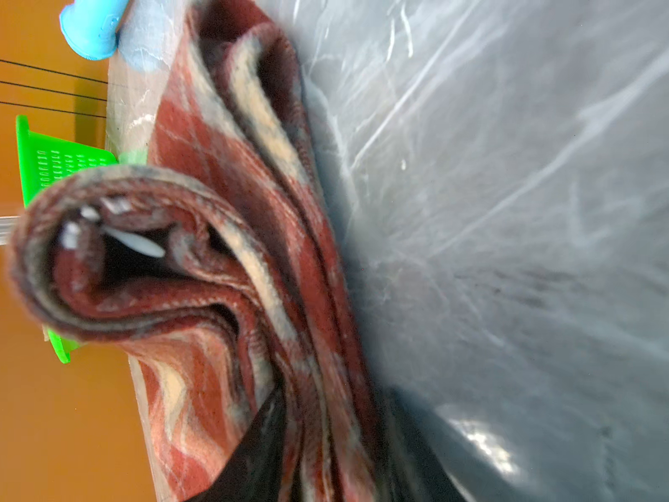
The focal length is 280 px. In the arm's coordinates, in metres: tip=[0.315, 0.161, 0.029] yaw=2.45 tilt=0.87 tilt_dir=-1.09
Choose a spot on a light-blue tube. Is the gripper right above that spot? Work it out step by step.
Light-blue tube: pixel (89, 18)
Where the gripper would land: (329, 404)
Error right in the image ≈ -0.321 m
Error up in the image ≈ 0.223 m
Image right, in the arm's axes = (cos(yaw), sin(yaw)) = (cos(2.45), sin(2.45)) = (-0.770, 0.638)
Image up, in the arm's axes = (-sin(yaw), cos(yaw)) = (-0.638, -0.770)
Move = error right × image right + error up × image up = -0.321 × (-0.770, 0.638) + 0.223 × (-0.638, -0.770) = (0.105, -0.377) m
New position = tip + move = (0.315, 0.161) + (0.105, -0.377) = (0.420, -0.216) m
Length of the move = √(0.105² + (-0.377)²) = 0.391 m
Lined up (within 0.02 m)? 0.391 ≥ 0.02, so no
